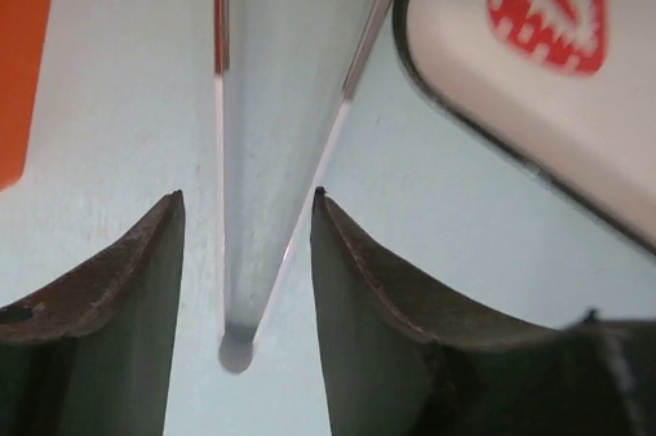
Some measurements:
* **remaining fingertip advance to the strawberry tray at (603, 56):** 93 mm
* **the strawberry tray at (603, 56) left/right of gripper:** right
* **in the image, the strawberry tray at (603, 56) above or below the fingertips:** above
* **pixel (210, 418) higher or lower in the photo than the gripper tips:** lower
